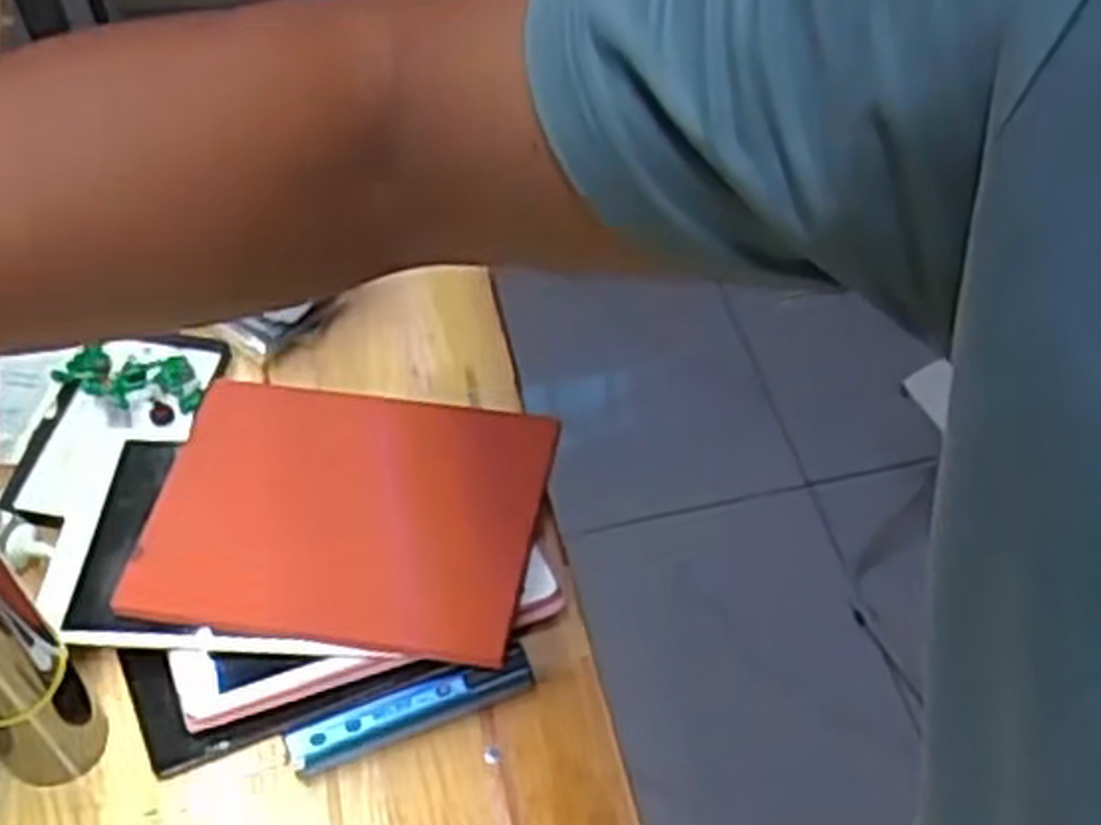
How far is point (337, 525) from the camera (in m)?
0.830
